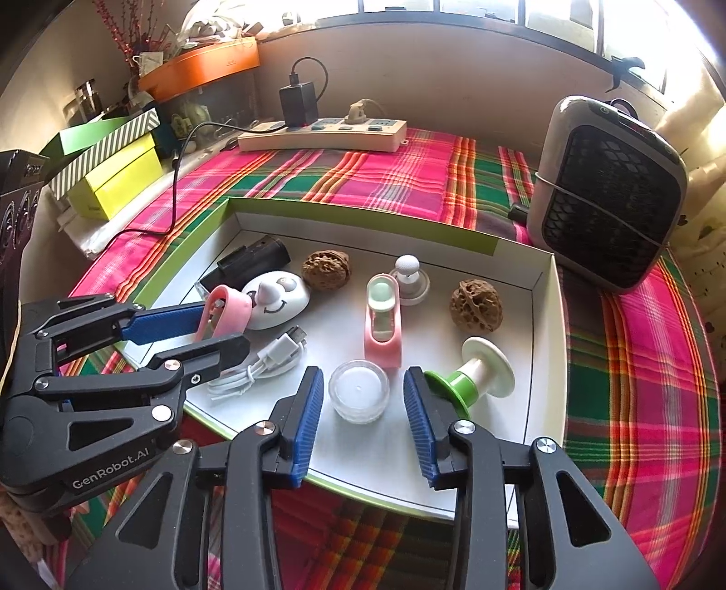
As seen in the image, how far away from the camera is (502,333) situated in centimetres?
14.8

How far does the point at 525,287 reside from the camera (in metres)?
0.163

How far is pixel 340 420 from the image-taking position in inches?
5.01

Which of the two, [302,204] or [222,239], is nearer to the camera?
[302,204]

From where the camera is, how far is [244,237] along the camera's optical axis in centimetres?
21.7

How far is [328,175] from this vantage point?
0.903 feet

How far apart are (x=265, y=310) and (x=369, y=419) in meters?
0.079

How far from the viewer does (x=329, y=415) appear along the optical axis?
0.423 ft

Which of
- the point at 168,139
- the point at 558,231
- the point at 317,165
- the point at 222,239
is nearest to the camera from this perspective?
the point at 558,231

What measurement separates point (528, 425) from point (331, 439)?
0.099m

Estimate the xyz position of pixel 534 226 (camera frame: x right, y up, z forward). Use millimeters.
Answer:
(131, 59, 176)

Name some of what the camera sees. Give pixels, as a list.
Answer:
- black speaker (18, 200)

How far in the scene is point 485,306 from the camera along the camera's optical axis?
0.132 meters

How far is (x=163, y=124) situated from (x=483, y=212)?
0.649 meters

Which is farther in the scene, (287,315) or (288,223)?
(288,223)

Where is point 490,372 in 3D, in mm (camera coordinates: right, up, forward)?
(56, -30, 109)

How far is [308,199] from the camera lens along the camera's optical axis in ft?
0.816

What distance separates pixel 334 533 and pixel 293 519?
0.020 metres
